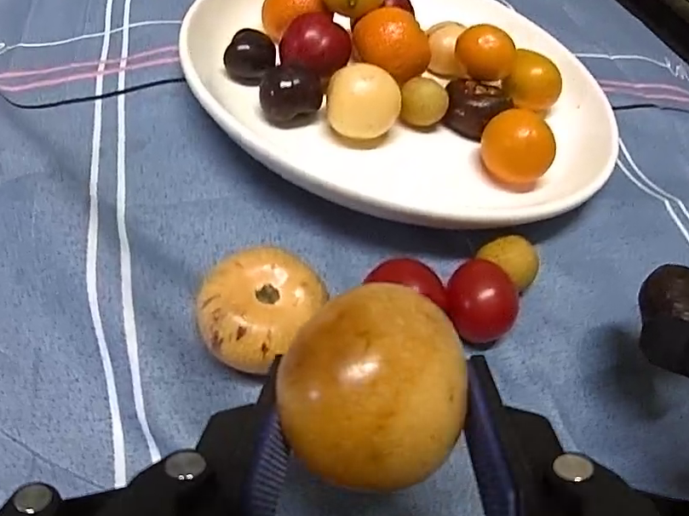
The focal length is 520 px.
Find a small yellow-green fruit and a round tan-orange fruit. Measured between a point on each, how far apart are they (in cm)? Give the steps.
Small yellow-green fruit: pixel (509, 259), depth ≈ 21.2 cm
Round tan-orange fruit: pixel (370, 385), depth ≈ 9.1 cm
Gap across the image ≈ 5.9 cm
Depth gap = 21.2 - 9.1 = 12.1 cm
Straight-line distance = sqrt(gap across the image^2 + depth gap^2) = sqrt(5.9^2 + 12.1^2) = 13.5 cm
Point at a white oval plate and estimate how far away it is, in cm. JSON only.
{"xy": [420, 179], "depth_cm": 25.2}
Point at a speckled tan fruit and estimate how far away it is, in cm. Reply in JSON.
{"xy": [254, 317], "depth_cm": 15.8}
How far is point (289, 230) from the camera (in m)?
0.220
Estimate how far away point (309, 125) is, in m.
0.258
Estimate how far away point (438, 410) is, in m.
0.094
